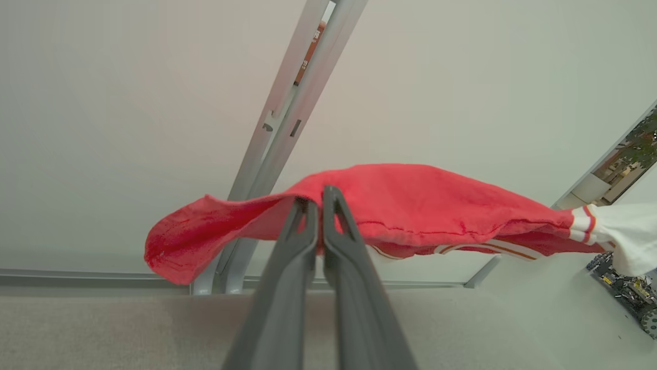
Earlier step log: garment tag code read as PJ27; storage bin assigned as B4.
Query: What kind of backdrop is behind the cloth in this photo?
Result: The cloth is in front of a plain, pale wall-like surface with metal framing.
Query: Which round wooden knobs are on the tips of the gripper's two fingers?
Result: There are no round wooden knobs; the gripper's fingers are plain, dark grey and narrow toward their tips.
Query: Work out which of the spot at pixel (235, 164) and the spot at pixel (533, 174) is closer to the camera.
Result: The spot at pixel (235, 164)
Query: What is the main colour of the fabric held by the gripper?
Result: Red
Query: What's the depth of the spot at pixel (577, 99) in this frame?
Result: 74.8 centimeters
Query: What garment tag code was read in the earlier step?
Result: The garment tag code was read as PJ27.
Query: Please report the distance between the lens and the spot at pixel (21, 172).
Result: 39.7 centimeters
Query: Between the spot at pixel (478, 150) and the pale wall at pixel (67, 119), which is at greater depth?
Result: The spot at pixel (478, 150)
